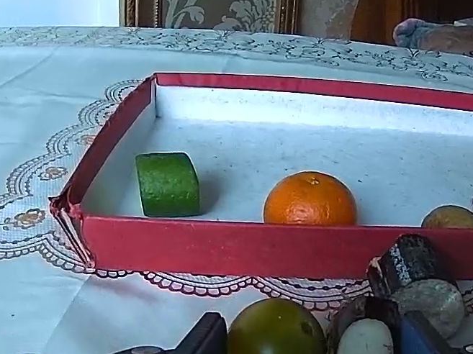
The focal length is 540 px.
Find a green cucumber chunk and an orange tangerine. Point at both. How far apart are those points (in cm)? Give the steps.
Green cucumber chunk: at (167, 185), depth ≈ 25.8 cm
Orange tangerine: at (311, 201), depth ≈ 24.2 cm
Offset in the image plane ≈ 7.1 cm
Depth offset = 25.8 − 24.2 = 1.6 cm
Straight-line distance = √(offset in the image plane² + depth offset²) = √(7.1² + 1.6²) = 7.3 cm
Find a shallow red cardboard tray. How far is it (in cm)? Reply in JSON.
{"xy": [361, 250], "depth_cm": 23.0}
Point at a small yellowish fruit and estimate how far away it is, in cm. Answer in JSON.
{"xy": [449, 217], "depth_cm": 25.4}
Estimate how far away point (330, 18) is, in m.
1.302
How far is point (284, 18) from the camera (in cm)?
114.5
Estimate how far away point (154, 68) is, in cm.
50.3
